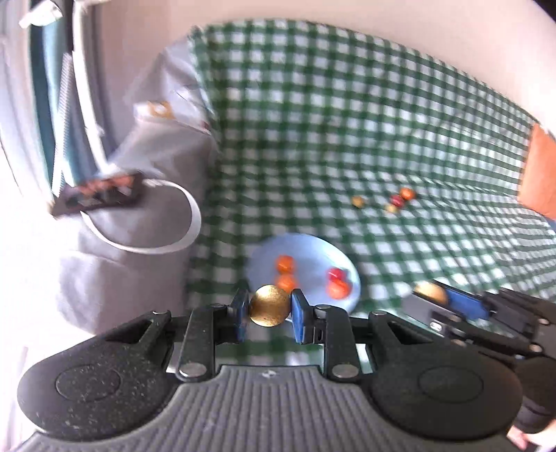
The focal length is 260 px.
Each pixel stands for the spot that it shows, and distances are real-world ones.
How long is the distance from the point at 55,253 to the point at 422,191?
89.3 centimetres

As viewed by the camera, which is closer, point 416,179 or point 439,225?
point 439,225

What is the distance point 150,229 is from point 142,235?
0.68 inches

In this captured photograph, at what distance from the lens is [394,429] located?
0.122 feet

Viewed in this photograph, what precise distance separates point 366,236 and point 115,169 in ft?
1.72

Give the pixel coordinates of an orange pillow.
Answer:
(538,173)

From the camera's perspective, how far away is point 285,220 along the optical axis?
0.56 meters

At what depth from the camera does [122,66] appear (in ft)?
2.22

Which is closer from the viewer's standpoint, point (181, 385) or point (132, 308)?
point (181, 385)

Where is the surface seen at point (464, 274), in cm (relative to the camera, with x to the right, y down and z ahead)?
(46.4, 10.1, 49.0)

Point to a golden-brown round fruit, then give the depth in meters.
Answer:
(269, 306), 0.131 meters

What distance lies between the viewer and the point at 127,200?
0.31 metres

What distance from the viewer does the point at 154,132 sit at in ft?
1.50

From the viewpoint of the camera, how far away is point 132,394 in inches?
1.78

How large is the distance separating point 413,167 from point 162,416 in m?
0.90

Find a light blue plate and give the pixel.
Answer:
(312, 250)

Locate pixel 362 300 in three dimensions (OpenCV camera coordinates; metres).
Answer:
(0.162, 0.123, 0.432)

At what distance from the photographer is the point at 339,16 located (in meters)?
0.58

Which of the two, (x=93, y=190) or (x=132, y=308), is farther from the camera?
(x=93, y=190)

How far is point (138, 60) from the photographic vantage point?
0.67m
